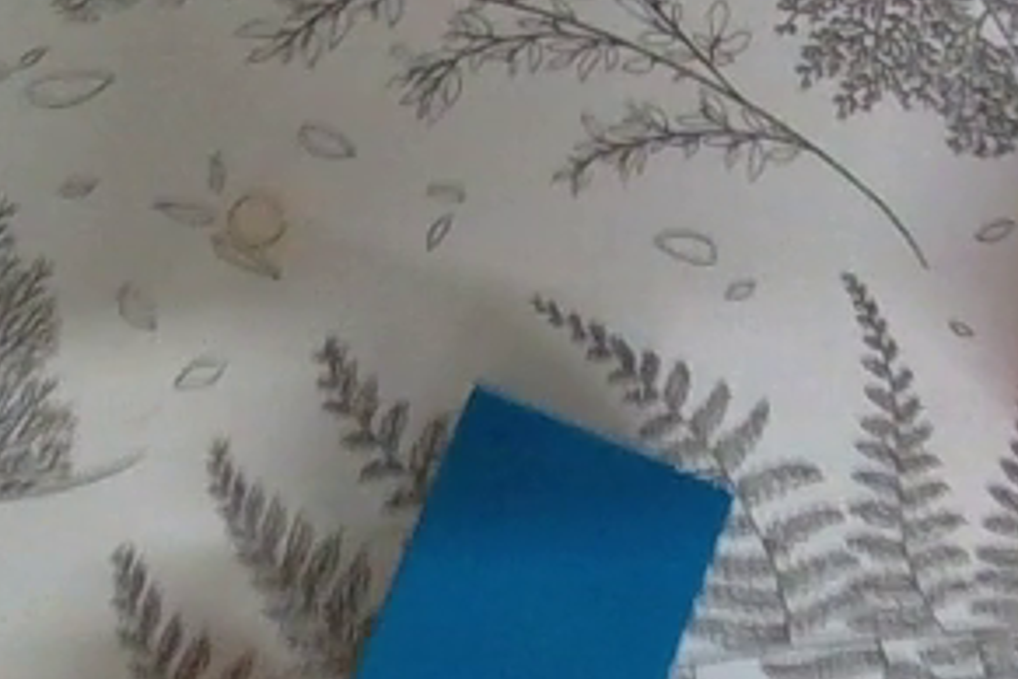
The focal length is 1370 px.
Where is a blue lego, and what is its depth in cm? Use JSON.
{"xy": [519, 659], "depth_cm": 14.7}
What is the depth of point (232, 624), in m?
0.17
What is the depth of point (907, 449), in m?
0.18
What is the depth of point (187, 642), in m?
0.17
